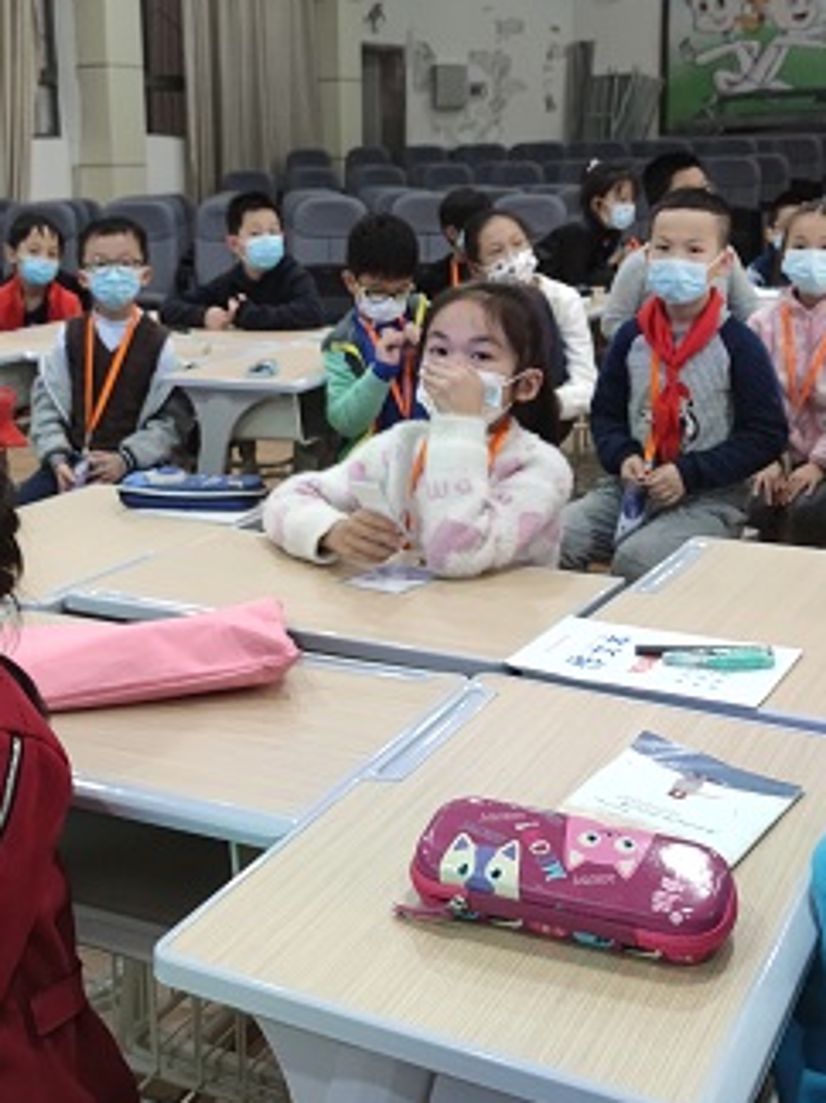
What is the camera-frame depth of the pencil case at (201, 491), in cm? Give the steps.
Opposite edges: (118, 486), (267, 495)
Physical size parallel to the image plane: about 23.4 cm
Size in the image = sqrt((267 - 118)^2 + (495 - 486)^2) = 149 px
Focal length: about 1420 px
Distance from the camera = focal length * physical size / size in the image = 1420 * 23.4 / 149 = 223.0 cm
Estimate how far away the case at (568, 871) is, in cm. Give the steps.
Opposite edges: (414, 850), (738, 910)
Physical size parallel to the image plane: about 23.7 cm
Size in the image = sqrt((738 - 414)^2 + (910 - 850)^2) = 330 px
Distance from the camera = focal length * physical size / size in the image = 1420 * 23.7 / 330 = 102.0 cm
